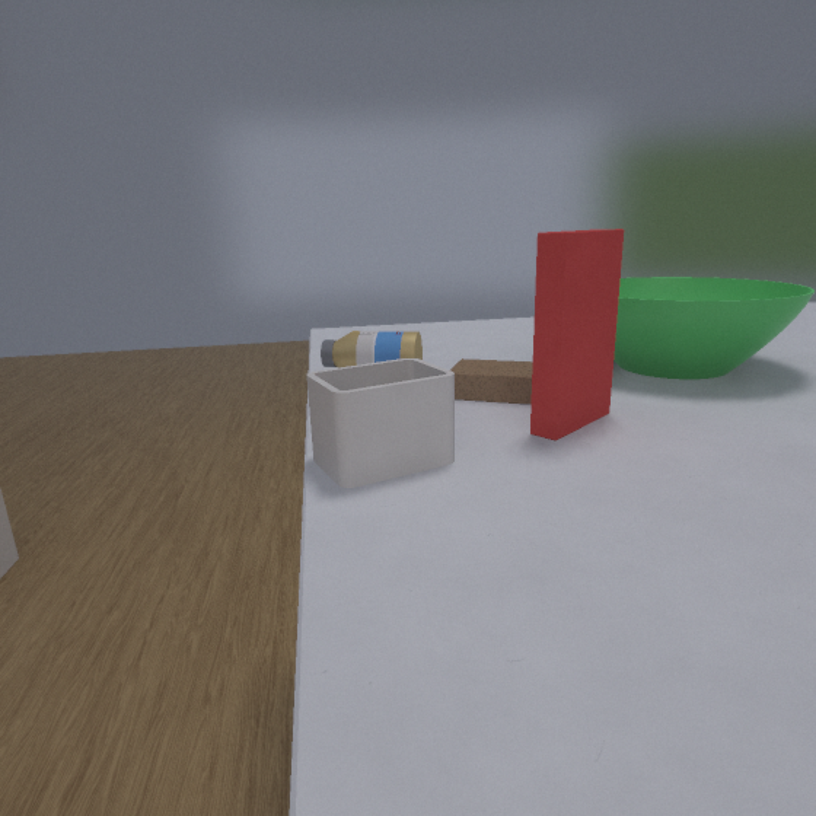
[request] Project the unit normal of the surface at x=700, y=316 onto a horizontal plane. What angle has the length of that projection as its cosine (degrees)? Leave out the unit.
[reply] 26
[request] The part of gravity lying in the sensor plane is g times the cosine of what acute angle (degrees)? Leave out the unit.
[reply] 17
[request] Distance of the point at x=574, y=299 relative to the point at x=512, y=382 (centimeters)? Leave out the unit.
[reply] 12.3
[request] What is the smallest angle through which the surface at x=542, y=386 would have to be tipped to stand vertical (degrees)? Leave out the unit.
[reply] 0
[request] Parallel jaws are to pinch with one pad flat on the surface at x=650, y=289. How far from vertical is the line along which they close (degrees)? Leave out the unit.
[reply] 65
